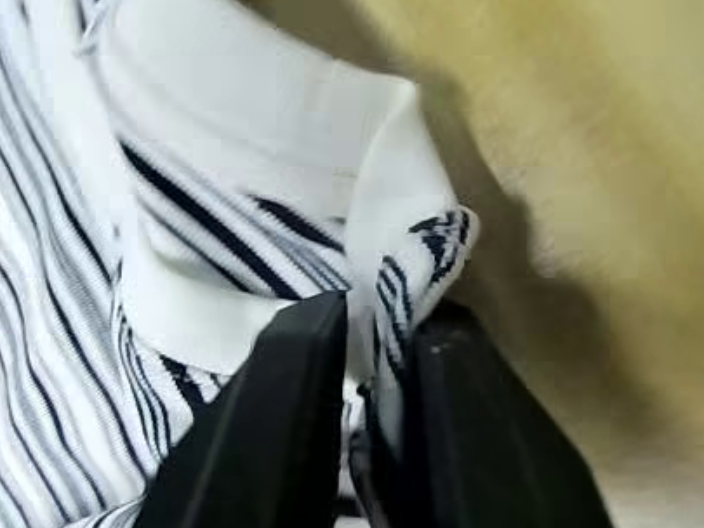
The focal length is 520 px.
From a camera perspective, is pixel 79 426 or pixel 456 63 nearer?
pixel 456 63

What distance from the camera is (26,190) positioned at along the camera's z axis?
14.0cm

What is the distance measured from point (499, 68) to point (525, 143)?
0.014 m

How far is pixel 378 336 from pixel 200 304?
4.7 cm

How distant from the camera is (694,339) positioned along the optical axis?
0.080 m

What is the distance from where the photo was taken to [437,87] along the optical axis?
96 mm

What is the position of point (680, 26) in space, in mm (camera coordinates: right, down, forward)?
(50, -36, 77)

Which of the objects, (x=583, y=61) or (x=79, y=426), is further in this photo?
(x=79, y=426)

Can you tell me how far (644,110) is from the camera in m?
0.080

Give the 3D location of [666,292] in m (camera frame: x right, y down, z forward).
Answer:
(0.051, 0.005, 0.081)

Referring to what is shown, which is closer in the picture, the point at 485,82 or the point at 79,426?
the point at 485,82

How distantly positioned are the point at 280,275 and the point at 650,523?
0.268 feet

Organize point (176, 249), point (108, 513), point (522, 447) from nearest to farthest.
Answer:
point (522, 447) < point (176, 249) < point (108, 513)

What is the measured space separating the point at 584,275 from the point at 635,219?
12mm

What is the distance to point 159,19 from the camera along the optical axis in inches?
4.13

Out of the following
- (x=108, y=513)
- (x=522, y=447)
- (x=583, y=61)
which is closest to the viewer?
(x=522, y=447)

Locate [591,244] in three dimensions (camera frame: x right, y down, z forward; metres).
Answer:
(0.040, -0.003, 0.086)

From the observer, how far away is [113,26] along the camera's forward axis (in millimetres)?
112

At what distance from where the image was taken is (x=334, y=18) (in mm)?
103

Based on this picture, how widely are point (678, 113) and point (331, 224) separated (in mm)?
61

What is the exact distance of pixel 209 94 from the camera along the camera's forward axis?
0.105m

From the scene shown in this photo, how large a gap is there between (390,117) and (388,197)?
0.016 meters

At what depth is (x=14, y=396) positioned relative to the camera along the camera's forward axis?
0.151m
